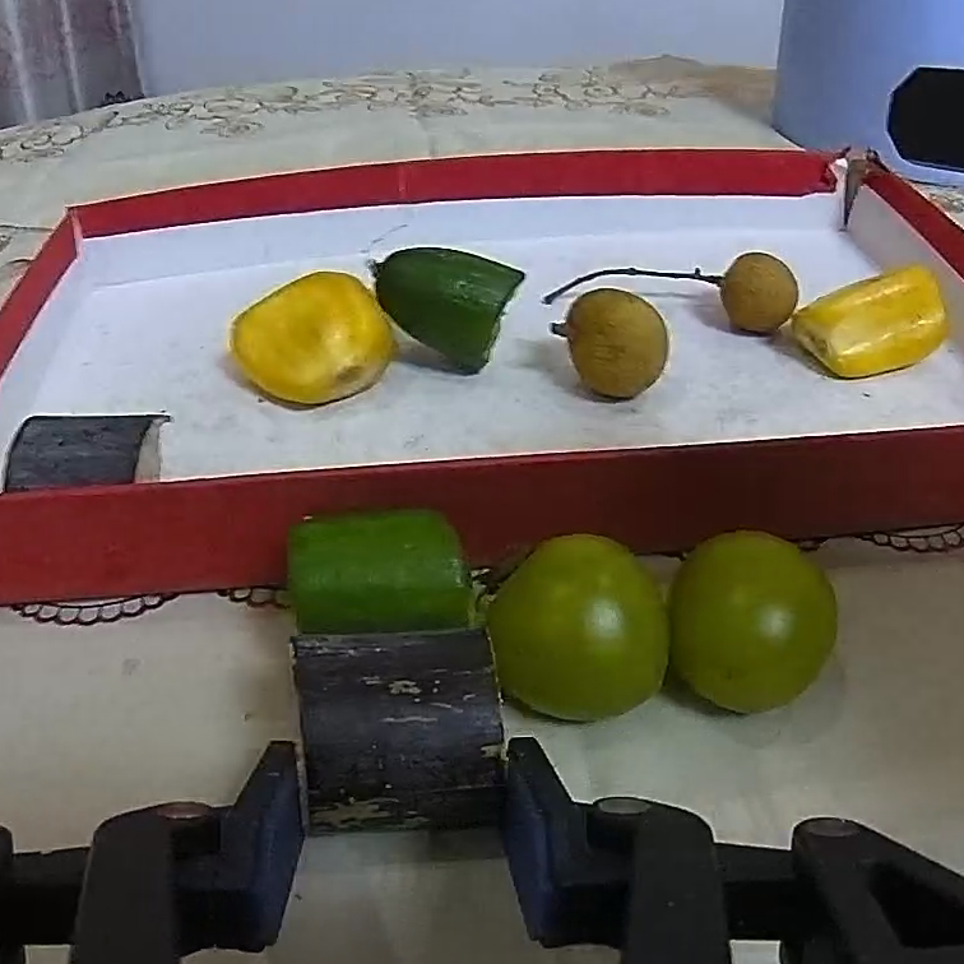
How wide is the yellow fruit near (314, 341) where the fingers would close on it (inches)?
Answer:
About 1.7 inches.
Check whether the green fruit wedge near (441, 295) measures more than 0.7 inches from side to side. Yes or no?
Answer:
yes
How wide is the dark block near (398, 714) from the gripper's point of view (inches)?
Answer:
Roughly 1.2 inches.
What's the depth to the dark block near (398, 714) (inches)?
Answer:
Estimated at 5.6 inches.
